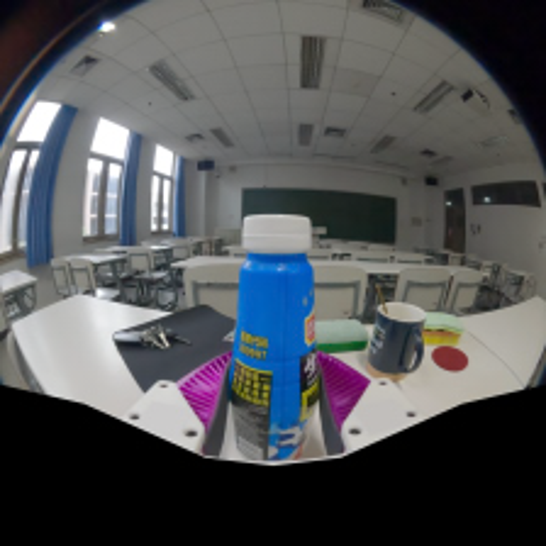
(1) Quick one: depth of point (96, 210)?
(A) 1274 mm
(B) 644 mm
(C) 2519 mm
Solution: C
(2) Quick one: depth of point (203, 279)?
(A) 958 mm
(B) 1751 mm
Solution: A
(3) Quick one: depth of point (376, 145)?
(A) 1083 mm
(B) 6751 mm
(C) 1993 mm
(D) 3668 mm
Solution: D
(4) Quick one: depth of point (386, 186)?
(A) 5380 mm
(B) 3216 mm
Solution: A
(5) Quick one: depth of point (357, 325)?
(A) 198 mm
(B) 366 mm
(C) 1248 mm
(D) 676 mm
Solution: B
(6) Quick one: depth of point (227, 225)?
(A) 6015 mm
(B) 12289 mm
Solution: A
